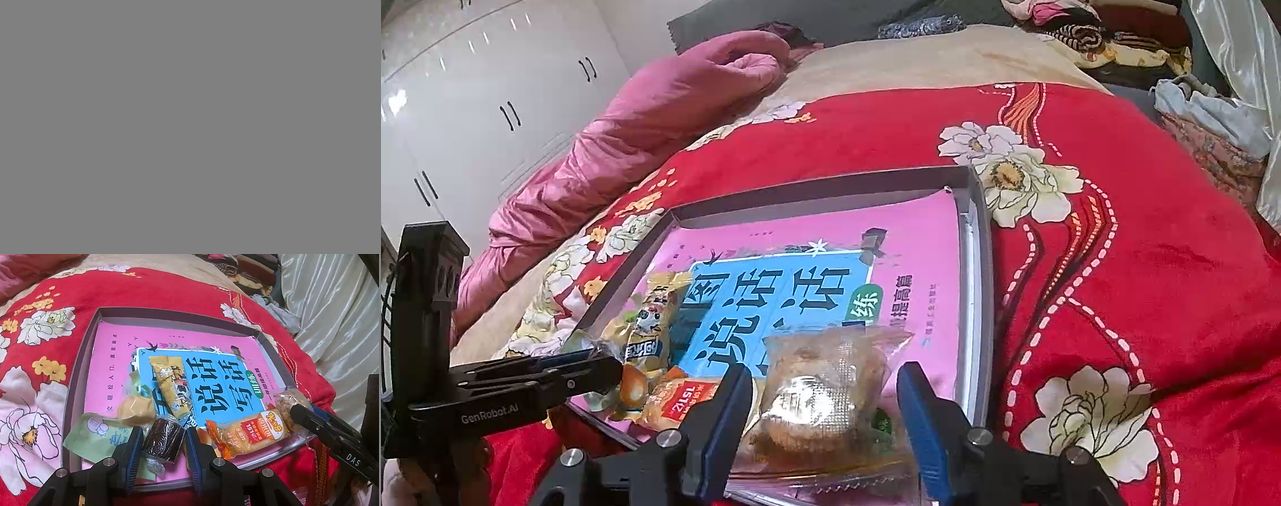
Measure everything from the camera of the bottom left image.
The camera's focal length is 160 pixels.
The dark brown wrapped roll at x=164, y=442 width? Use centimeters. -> 2.7 centimeters
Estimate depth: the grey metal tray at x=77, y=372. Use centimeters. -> 14.3 centimeters
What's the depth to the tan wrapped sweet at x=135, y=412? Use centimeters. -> 12.8 centimeters
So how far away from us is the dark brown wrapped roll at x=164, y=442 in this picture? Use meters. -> 0.112 meters
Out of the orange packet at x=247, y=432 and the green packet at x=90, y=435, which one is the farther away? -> The orange packet
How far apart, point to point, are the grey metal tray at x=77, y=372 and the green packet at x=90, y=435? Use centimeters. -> 6.6 centimeters
